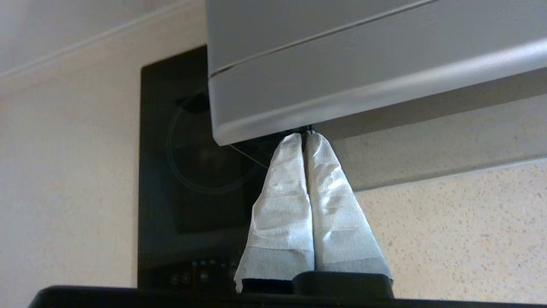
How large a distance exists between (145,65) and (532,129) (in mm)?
551

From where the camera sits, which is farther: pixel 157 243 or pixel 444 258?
pixel 157 243

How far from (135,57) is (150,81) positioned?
7.2 cm

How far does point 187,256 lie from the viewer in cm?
37.9

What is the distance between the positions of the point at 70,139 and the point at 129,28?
0.24m

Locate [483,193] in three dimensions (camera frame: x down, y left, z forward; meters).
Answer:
(0.039, -0.211, 0.276)

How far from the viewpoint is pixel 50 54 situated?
21.73 inches

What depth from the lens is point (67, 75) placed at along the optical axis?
56.9cm

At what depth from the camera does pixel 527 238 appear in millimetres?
258

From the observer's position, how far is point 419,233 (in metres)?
0.29

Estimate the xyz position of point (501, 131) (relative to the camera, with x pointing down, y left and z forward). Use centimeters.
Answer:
(-2.4, -23.5, 28.2)

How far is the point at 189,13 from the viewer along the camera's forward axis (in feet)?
1.54

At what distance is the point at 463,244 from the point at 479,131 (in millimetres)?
118

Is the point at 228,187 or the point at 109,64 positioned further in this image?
the point at 109,64

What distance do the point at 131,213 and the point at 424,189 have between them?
415 mm

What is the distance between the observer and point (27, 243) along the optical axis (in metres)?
0.51

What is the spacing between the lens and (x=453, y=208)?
0.928 feet

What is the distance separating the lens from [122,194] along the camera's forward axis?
44.9 cm

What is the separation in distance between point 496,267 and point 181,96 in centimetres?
45.2

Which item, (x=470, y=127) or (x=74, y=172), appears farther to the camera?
(x=74, y=172)

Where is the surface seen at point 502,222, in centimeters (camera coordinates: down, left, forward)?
(6.6, -22.3, 26.7)
